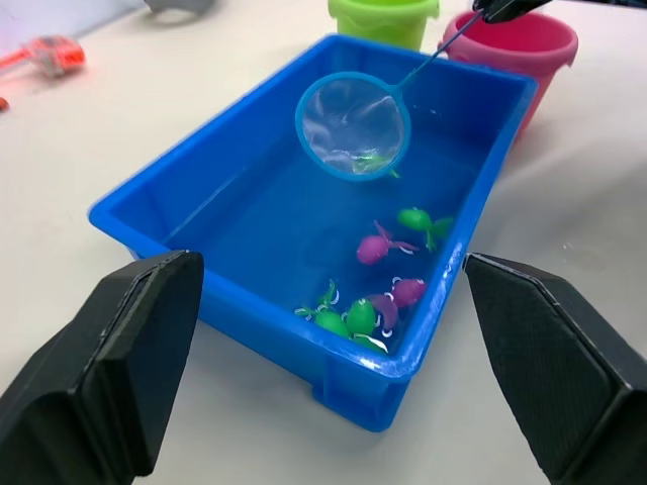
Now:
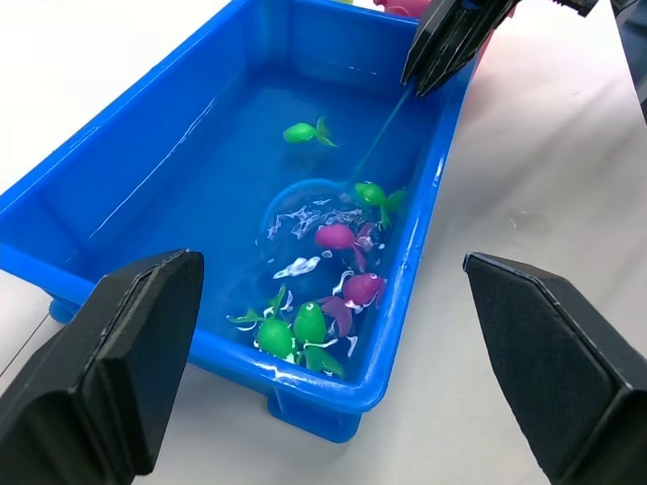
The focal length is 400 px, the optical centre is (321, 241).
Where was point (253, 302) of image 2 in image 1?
[307, 302]
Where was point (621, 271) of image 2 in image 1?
out of view
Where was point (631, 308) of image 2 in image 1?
out of view
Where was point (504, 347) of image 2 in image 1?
on the gripper
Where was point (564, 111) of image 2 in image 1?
[627, 157]
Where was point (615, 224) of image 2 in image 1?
out of view
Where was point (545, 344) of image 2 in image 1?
on the gripper
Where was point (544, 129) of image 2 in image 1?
[604, 173]
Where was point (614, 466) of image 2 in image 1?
on the gripper
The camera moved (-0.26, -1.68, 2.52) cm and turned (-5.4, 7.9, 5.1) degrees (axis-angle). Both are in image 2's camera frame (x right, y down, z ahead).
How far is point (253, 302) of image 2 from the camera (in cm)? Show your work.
In image 1: (307, 302)
Lens distortion: small
Corrected for the turn = (307, 302) rotated by (5.4, -7.9, -5.1) degrees = (255, 268)
Parallax in y = 268 - 302 = -34 px
Pixels from centre = 268 - 241 = 27 px
Depth = (focal length * move down - pixels from centre * move ahead) / parallax = (400 * (-1.68) - 27 * 2.52) / (-34) = (-672 - 68.04) / (-34) = -740.04 / (-34) = 21.8 cm
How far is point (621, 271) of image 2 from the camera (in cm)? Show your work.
In image 1: out of view, so can't triangulate
Estimated depth ~ 26.7 cm
